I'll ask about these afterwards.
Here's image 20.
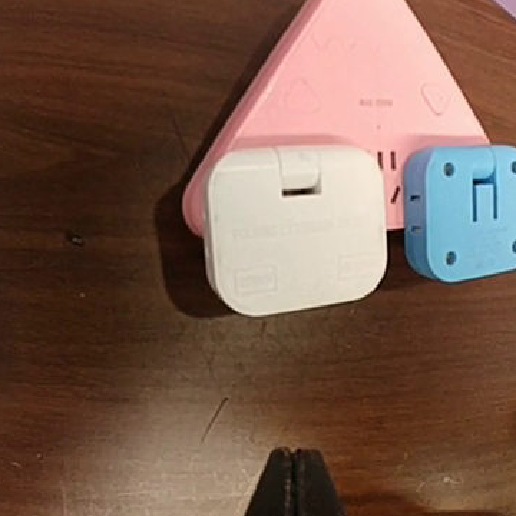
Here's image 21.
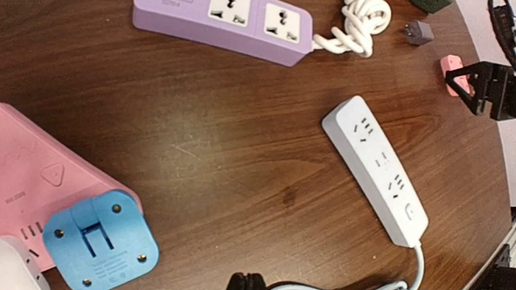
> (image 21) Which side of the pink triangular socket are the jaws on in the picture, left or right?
right
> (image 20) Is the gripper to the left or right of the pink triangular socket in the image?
left
